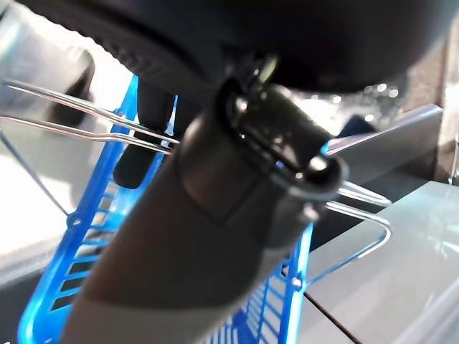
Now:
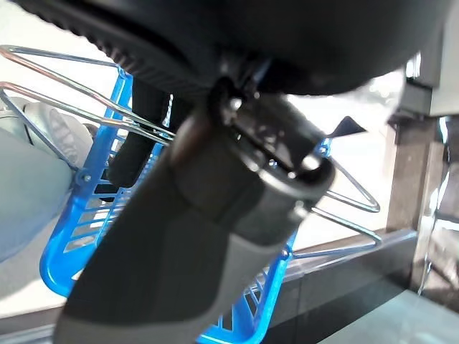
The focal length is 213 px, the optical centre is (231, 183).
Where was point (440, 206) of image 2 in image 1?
out of view
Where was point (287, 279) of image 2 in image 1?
hidden
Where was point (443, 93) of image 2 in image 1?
out of view
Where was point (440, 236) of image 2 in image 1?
out of view
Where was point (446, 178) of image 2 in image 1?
out of view
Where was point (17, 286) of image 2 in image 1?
out of view
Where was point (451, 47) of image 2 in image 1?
out of view
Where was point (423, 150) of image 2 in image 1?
out of view
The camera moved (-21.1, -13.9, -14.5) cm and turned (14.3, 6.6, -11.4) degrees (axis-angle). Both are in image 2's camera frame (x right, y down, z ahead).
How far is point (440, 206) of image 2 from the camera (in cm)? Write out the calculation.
In image 1: out of view, so can't triangulate
Depth by eye ≈ 106.9 cm
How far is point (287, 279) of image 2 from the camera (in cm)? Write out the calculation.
In image 1: hidden, so can't triangulate
Depth by eye ≈ 61.4 cm
